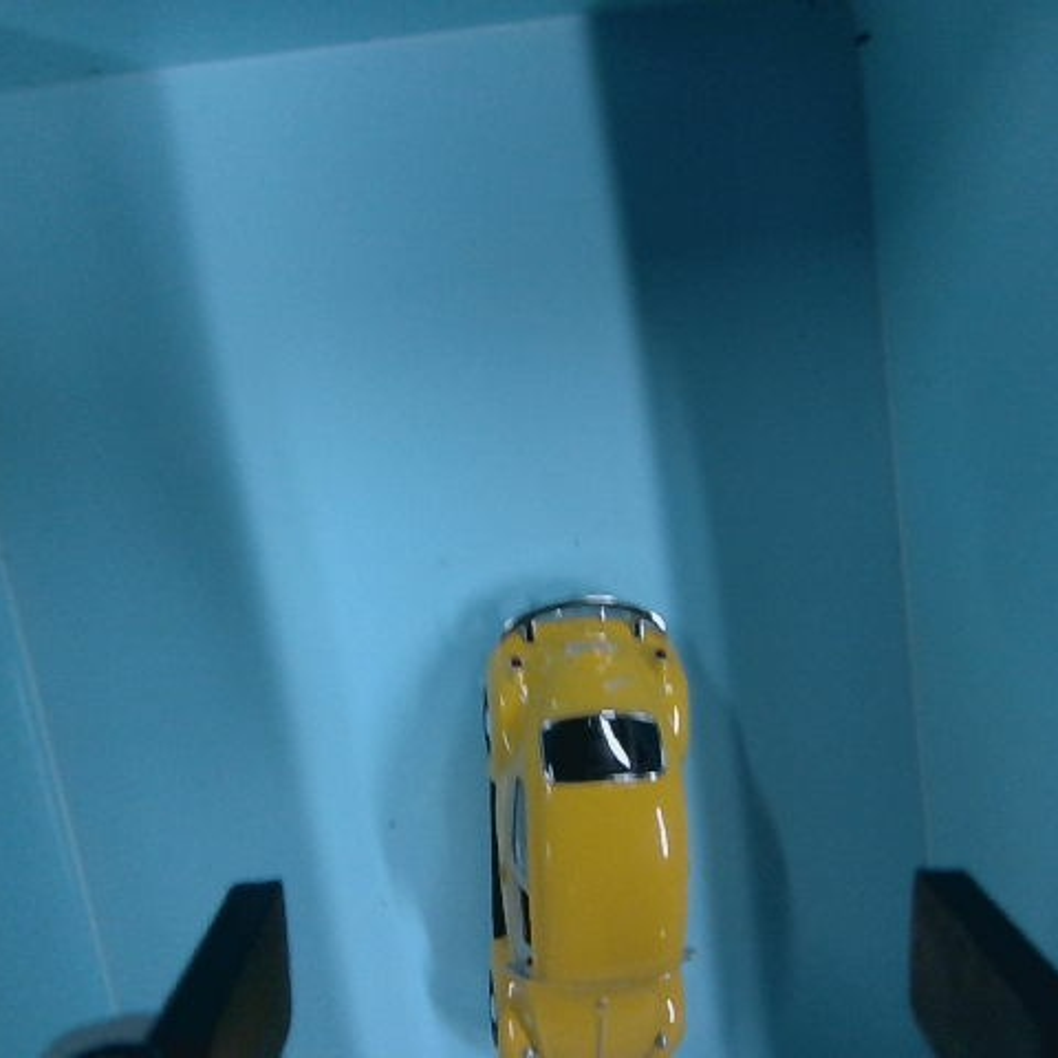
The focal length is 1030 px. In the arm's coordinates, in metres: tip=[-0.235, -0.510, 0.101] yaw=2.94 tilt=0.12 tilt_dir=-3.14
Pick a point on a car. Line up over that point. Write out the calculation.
Car: pixel (587, 717)
Spot straight below the gripper: (536, 765)
Offset right in the picture: about 0.012 m
Offset up in the picture: about 0.010 m
Picture right, in the arm's axes = (cos(yaw), sin(yaw)) = (cos(2.94), sin(2.94)) = (-0.980, 0.200)
Picture up, in the arm's axes = (-sin(yaw), cos(yaw)) = (-0.200, -0.980)
Move = offset right * picture right + offset up * picture up = 0.012 * (-0.980, 0.200) + 0.010 * (-0.200, -0.980) = (-0.014, -0.007) m
Goal = tip + move = (-0.235, -0.510) + (-0.014, -0.007) = (-0.249, -0.517) m
Length of the move = sqrt((-0.014)^2 + (-0.007)^2) = 0.016 m
Lined up before the move (within 0.02 m)? 0.016 < 0.02, so yes
